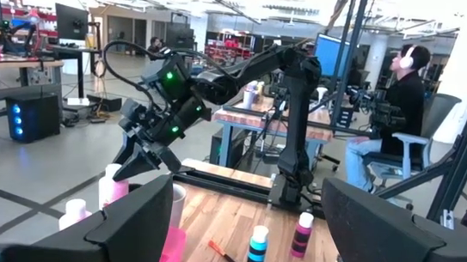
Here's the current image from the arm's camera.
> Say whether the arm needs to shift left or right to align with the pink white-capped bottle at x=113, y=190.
Left.
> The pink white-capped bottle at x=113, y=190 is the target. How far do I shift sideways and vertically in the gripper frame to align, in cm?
Left 20.4 centimeters / down 18.0 centimeters.
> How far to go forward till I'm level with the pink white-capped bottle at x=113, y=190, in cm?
32.8 centimeters.
